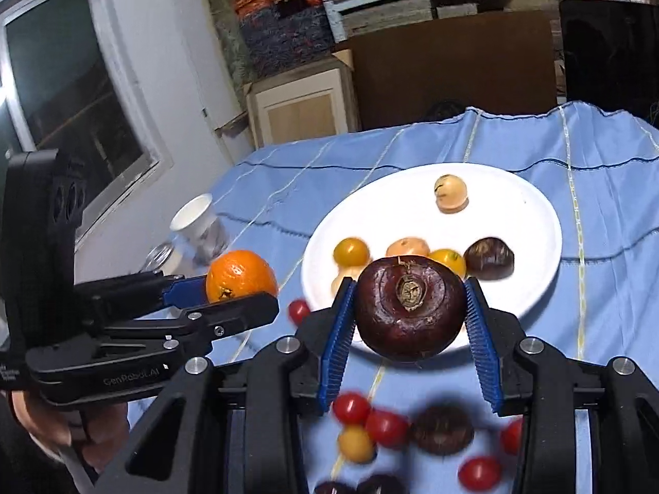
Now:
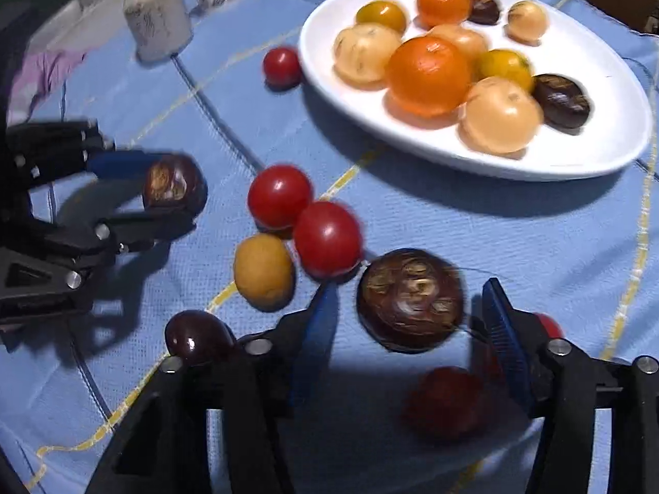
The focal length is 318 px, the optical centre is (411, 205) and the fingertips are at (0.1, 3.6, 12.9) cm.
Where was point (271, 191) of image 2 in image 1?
[347, 411]
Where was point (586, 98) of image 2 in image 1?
[507, 248]
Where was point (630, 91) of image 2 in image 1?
[543, 207]
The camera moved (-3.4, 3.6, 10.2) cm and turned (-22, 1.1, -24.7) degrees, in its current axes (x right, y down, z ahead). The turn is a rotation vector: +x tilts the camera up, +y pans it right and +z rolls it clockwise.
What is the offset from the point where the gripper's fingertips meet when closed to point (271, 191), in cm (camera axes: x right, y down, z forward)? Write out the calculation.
In image 1: (347, 411)
Lens distortion: too large to triangulate
Depth by eye ≈ 12.4 cm
Right of the camera ≈ -5.9 cm
Down from the camera ≈ -0.6 cm
Offset = (right, down, depth) − fingertips = (-5.9, -0.6, 12.4) − (0.1, 3.6, 12.9) = (-6.0, -4.2, -0.5) cm
If I closed now, would that point be between the fingertips? no
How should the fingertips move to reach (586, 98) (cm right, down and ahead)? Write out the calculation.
In image 1: (507, 248)
Lens distortion: too large to triangulate
Depth by eye ≈ 17.4 cm
Right of the camera ≈ 11.3 cm
Down from the camera ≈ -6.9 cm
Offset = (right, down, depth) − fingertips = (11.3, -6.9, 17.4) − (0.1, 3.6, 12.9) = (11.2, -10.5, 4.5) cm
If I closed now, would that point be between the fingertips? no
